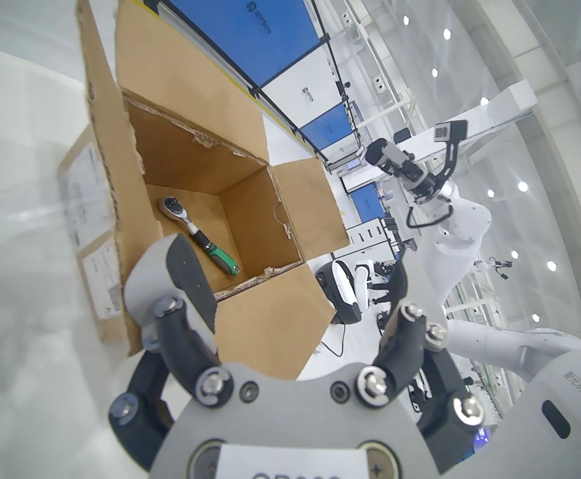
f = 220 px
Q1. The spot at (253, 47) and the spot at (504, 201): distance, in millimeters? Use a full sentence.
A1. A straight line from the spot at (253, 47) to the spot at (504, 201) would be 7467 millimeters long.

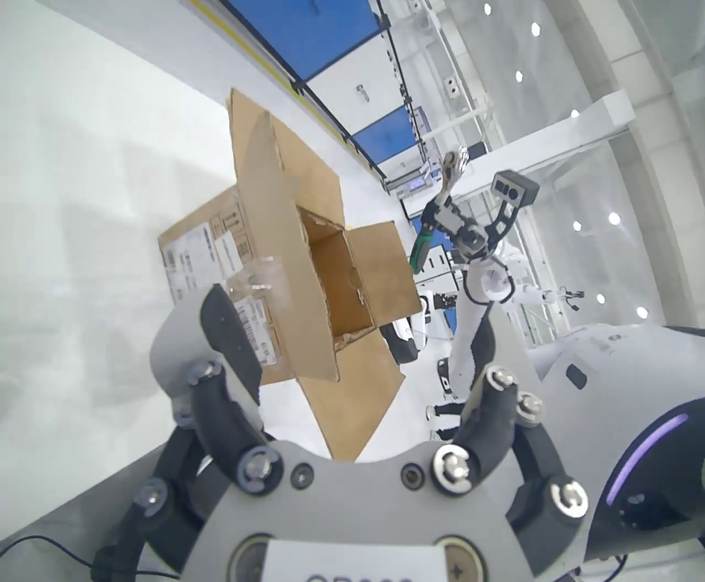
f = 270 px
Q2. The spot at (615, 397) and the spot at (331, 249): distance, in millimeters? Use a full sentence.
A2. A straight line from the spot at (615, 397) to the spot at (331, 249) would be 535 millimeters long.

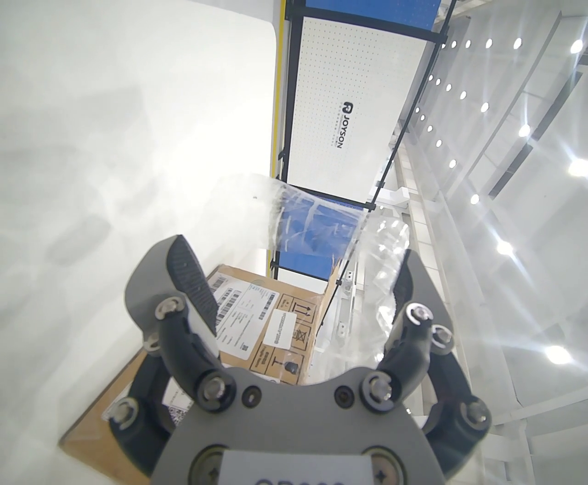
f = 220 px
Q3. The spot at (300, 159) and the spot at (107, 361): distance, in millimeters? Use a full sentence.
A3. A straight line from the spot at (300, 159) to the spot at (107, 361) would be 2354 millimeters long.

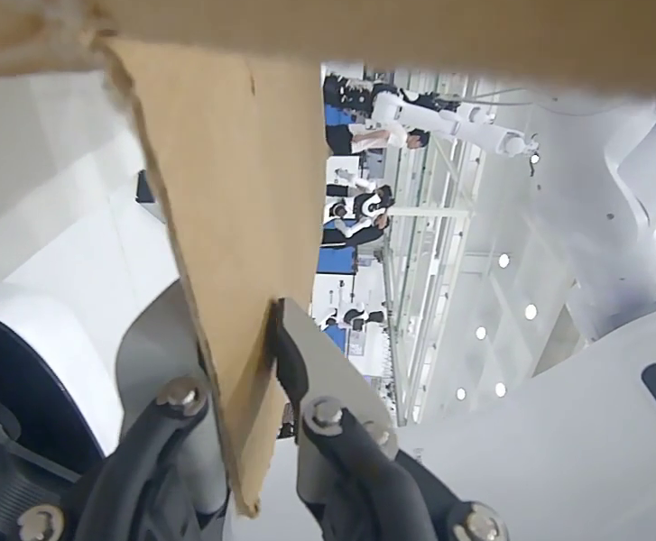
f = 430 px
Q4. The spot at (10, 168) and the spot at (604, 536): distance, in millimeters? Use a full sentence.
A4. A straight line from the spot at (10, 168) to the spot at (604, 536) would be 502 millimeters long.

